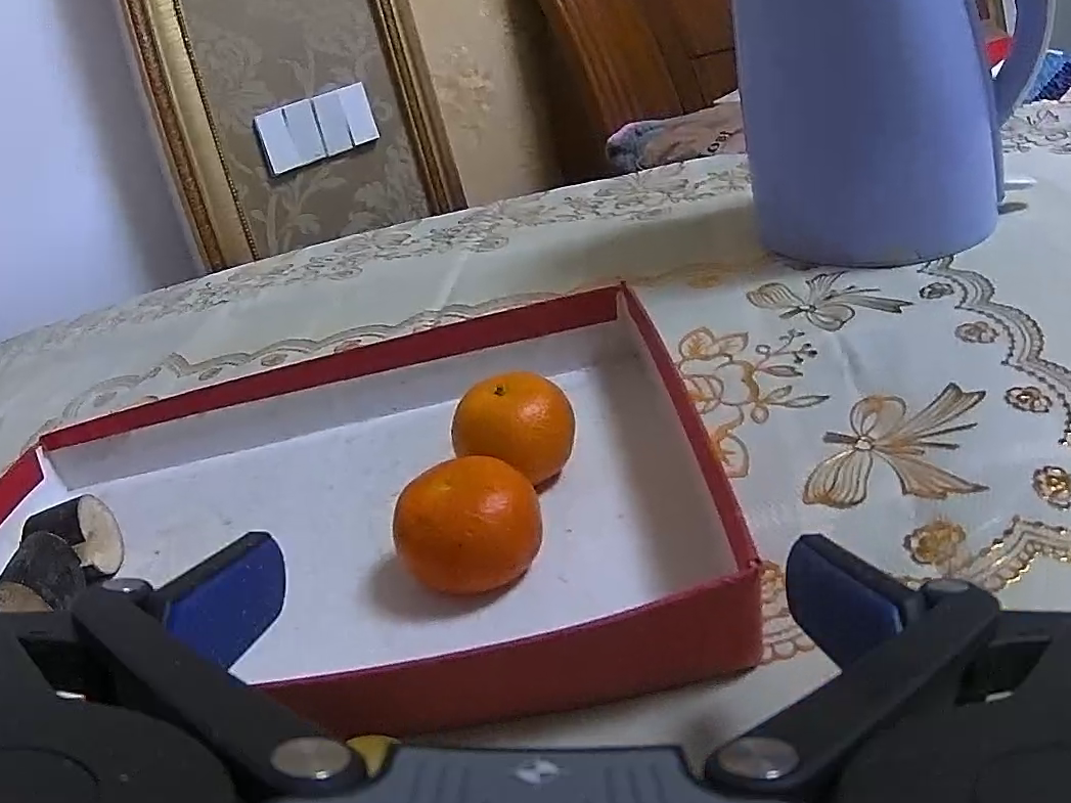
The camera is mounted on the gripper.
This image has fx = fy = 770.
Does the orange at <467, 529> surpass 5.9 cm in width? No.
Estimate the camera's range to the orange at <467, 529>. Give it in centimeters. 20.8 cm.
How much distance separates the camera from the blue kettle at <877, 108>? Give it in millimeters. 339 mm.
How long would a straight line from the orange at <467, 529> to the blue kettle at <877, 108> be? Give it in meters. 0.287 m.
